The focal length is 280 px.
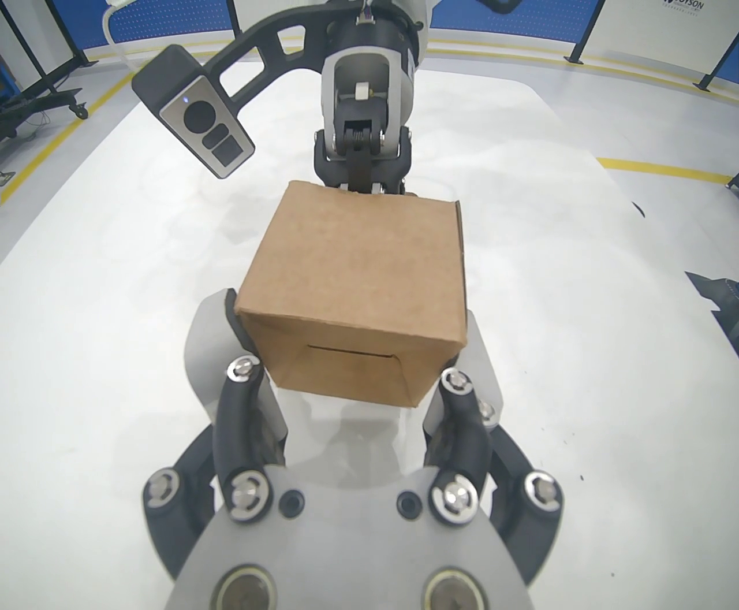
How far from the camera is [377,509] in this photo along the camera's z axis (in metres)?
0.056

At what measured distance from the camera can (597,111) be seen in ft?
5.613

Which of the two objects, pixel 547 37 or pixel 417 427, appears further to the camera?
pixel 547 37

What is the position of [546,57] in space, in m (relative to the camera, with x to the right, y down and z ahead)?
(1.724, -2.251, 2.249)

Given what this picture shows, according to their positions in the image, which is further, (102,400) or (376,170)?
(102,400)

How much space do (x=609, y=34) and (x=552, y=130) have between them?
3.404 metres

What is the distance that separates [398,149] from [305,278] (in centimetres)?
8.3

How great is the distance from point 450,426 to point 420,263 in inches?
2.24

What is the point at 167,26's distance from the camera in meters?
2.093

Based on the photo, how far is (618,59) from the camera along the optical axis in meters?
2.215

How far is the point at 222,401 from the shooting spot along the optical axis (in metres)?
0.078

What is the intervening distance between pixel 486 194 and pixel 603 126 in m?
2.235

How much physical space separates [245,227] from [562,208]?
0.301 meters

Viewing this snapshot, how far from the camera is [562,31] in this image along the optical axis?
2118mm

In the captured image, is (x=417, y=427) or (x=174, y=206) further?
(x=174, y=206)

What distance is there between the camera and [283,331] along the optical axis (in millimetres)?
97

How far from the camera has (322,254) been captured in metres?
0.105

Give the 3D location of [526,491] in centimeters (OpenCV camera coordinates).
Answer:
(4.5, 4.8, 6.9)

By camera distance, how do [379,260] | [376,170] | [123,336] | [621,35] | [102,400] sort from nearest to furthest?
[379,260], [376,170], [102,400], [123,336], [621,35]

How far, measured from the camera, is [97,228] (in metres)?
0.224

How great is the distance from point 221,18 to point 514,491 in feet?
10.984

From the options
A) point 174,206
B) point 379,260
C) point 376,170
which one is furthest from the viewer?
point 174,206

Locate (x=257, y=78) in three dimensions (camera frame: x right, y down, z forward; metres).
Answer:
(-0.059, -0.143, 0.164)
